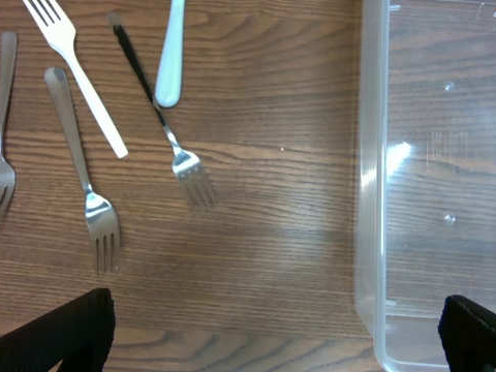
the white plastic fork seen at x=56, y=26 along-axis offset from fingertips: 263 millimeters
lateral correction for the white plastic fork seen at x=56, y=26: left
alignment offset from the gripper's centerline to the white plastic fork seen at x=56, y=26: left 202 millimeters, up 71 millimeters
